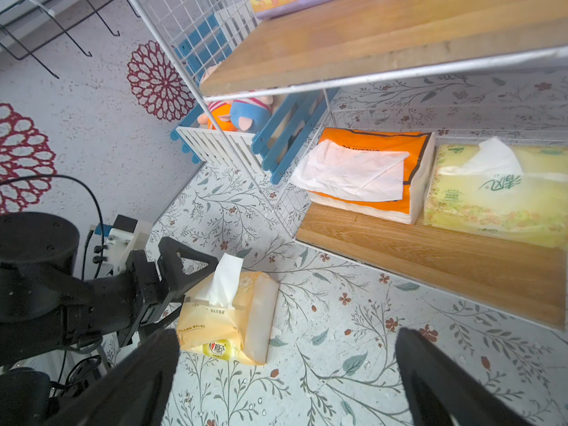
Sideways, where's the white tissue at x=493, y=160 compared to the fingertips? Right 213 millimetres.
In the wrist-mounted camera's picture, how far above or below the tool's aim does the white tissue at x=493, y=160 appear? Up 20 millimetres.
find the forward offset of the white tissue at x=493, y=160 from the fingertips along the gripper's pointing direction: 180 millimetres.
